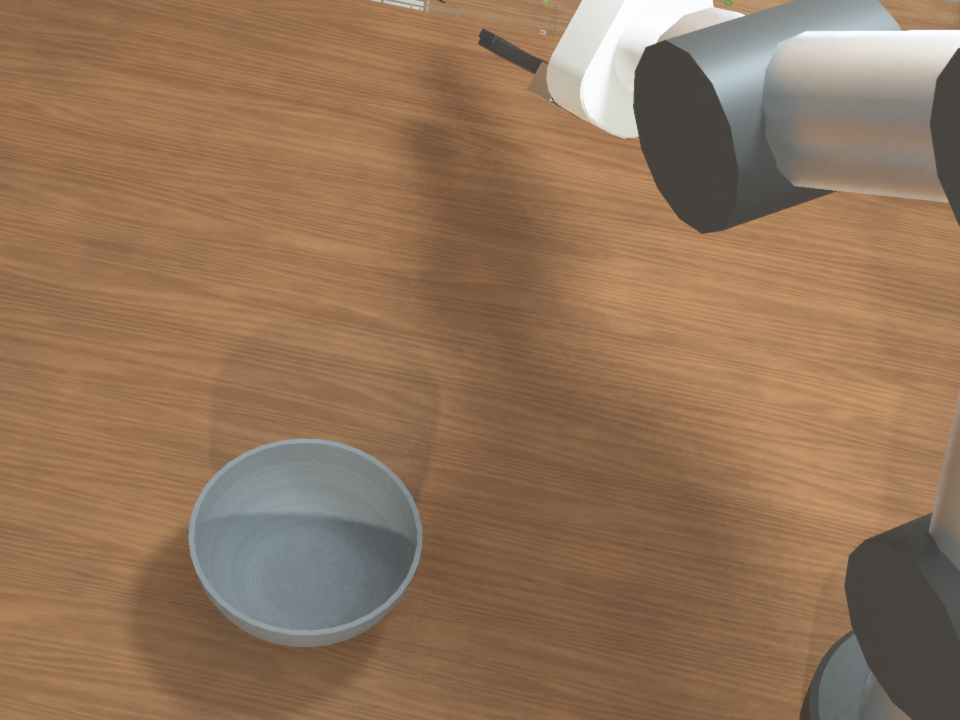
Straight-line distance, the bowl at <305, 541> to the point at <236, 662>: 8.5 cm.
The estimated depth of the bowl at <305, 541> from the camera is 118.9 cm.
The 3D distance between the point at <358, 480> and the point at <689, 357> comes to 24.1 cm.
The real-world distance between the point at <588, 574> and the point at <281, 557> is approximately 17.6 cm.
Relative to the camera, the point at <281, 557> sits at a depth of 118.2 cm.
